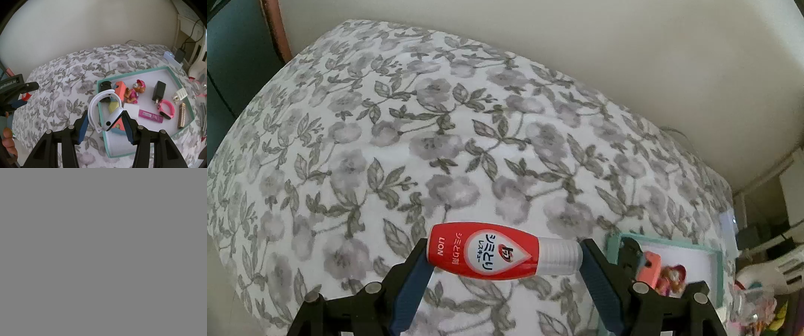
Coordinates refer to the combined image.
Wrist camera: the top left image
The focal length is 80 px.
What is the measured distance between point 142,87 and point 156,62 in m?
0.195

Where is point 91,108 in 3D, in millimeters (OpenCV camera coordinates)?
(-19, 24, 111)

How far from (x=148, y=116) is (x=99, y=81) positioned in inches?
7.29

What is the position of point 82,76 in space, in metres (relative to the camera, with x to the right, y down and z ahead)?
(-0.097, -0.061, 0.330)

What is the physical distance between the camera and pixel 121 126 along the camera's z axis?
0.182 metres

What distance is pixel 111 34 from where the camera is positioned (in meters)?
0.393

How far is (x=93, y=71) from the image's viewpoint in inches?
13.01

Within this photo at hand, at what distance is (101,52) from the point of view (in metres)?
0.398

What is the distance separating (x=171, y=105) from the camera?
179mm

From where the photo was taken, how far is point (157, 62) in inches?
11.49

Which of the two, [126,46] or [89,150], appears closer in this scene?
[89,150]

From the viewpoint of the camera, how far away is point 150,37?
1.194 ft

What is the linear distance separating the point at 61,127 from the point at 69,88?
0.162 meters

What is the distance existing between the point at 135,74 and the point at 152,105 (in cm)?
12.0

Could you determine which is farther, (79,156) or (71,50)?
(71,50)

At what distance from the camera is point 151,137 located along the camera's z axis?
6.0 cm

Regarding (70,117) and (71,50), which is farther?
(71,50)
